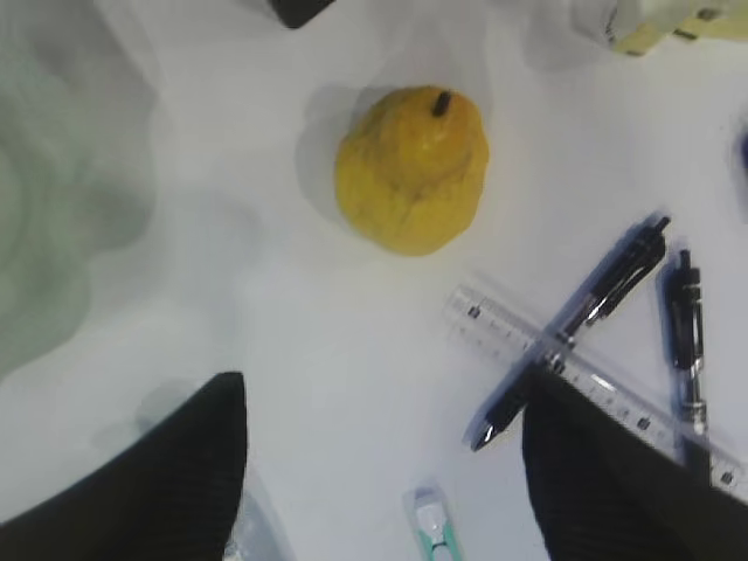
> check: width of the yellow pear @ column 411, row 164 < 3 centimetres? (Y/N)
N
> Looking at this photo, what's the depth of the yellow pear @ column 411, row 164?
approximately 21 centimetres
